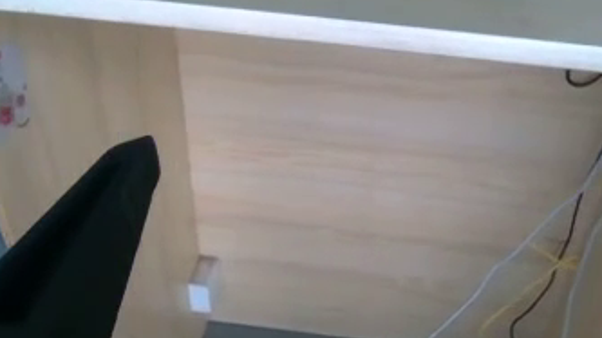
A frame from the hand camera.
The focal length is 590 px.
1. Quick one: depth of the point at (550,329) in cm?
The point at (550,329) sits about 113 cm away.
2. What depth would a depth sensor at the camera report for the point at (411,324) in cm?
Depth: 126 cm.
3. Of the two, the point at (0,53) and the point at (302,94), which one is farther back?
It would be the point at (302,94).
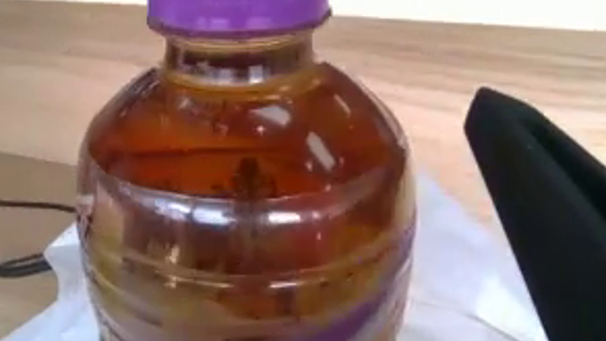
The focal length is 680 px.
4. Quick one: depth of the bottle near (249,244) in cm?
The bottle near (249,244) sits about 10 cm away.
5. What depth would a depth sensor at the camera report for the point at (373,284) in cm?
Depth: 11 cm.
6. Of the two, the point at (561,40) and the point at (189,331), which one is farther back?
It would be the point at (561,40).
